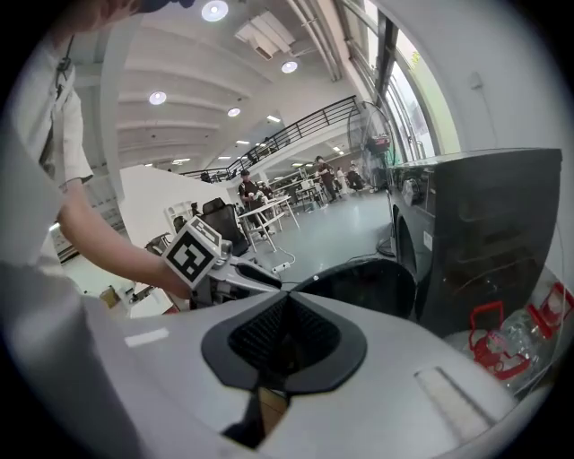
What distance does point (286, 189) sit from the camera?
4457 millimetres

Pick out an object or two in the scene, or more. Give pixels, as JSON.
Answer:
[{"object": "door", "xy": [368, 288]}]

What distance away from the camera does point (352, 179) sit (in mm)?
4293

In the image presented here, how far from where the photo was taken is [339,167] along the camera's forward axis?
164.46 inches

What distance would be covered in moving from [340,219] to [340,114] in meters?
3.617

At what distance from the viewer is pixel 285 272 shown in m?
1.548

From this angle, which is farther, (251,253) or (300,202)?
(300,202)

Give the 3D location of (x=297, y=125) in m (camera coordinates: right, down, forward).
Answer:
(0.274, -3.479, 4.006)

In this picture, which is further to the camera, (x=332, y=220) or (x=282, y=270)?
(x=332, y=220)

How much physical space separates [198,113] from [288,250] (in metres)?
4.879

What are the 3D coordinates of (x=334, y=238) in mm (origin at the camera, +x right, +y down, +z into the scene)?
(678, 174, 1946)

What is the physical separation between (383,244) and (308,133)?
4344 millimetres

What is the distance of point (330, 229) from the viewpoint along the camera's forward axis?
233.4cm

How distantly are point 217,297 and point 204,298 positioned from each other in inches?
0.88

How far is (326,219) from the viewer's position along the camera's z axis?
9.444 ft

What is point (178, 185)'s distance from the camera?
3424 millimetres

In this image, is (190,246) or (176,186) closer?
(190,246)

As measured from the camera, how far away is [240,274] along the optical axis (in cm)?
21.2
